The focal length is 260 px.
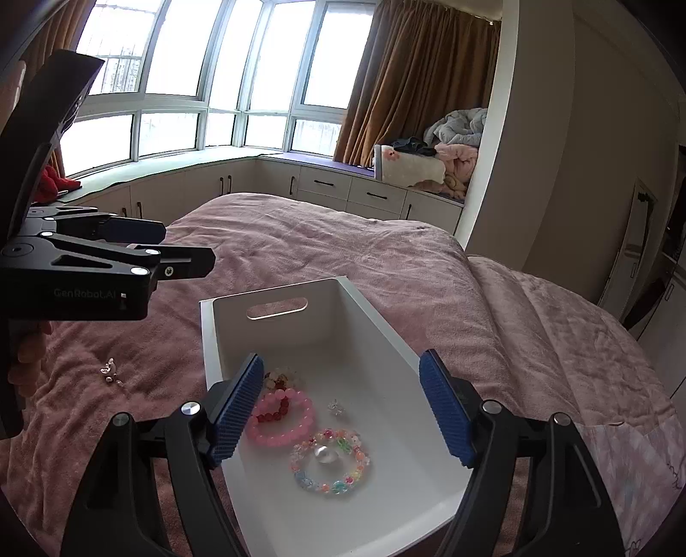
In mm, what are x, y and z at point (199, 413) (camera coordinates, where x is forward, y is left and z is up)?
(69, 47, -42)

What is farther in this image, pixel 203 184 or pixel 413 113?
pixel 413 113

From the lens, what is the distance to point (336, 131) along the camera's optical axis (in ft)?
6.58

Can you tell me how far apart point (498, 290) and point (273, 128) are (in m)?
2.37

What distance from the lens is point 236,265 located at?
1.578 feet

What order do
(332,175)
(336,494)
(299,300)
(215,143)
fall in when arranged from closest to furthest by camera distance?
1. (336,494)
2. (299,300)
3. (332,175)
4. (215,143)

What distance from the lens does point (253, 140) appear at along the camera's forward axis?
219.9 cm

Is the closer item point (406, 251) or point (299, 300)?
point (299, 300)

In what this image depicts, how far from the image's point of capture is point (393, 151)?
1455 millimetres

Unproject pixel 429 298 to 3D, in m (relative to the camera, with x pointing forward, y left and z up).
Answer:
(0.430, -0.147, -0.023)

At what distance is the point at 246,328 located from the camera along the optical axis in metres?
0.31

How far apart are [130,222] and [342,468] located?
28.7cm

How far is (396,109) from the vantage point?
1630mm

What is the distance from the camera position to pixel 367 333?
11.10 inches

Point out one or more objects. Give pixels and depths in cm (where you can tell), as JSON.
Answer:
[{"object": "white box", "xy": [206, 343], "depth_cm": 21.6}, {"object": "red bead bracelet", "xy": [269, 416]}, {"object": "pink bead bracelet", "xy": [275, 438]}, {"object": "multicoloured bead bracelet", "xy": [330, 486]}]

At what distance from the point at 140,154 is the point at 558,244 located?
275.2 cm

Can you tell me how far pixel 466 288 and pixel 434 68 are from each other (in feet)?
6.54

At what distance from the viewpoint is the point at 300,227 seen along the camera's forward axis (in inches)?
26.45
